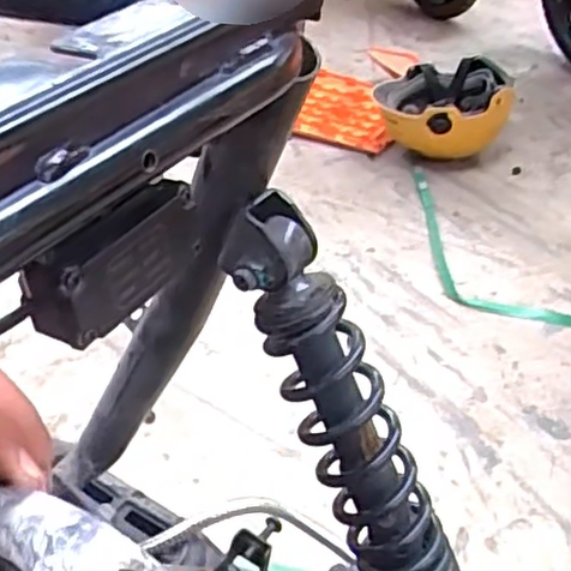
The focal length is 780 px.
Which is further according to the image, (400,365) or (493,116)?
(493,116)

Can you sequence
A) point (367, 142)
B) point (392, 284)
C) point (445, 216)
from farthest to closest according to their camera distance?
point (367, 142), point (445, 216), point (392, 284)

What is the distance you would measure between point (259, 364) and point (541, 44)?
55.92 inches

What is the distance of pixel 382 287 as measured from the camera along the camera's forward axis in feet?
3.98

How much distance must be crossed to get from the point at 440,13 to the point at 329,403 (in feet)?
6.81

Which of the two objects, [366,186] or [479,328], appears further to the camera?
[366,186]

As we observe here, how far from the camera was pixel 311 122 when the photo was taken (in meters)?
1.62

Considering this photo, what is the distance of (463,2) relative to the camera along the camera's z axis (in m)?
2.17

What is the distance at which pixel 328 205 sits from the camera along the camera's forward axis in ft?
4.62

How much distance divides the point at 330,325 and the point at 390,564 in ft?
0.44

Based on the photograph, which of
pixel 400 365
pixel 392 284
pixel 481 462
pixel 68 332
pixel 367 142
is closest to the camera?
pixel 68 332

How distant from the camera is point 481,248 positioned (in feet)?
4.25

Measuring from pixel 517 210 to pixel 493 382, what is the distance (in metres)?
0.45

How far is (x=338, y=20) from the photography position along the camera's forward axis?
2.27 meters

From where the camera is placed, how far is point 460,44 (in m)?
2.04

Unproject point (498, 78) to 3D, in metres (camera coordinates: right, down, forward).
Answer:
(0.403, -0.392, 1.488)

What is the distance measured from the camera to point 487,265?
4.125 feet

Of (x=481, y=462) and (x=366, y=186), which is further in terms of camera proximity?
(x=366, y=186)

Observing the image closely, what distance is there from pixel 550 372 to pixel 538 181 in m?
0.54

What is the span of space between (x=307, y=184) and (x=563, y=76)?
787mm

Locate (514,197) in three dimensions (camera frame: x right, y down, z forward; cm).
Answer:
(41.6, -16.1, 142.7)

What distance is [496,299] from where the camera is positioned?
3.915ft

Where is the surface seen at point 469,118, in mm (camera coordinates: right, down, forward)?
(335, -305, 1429)
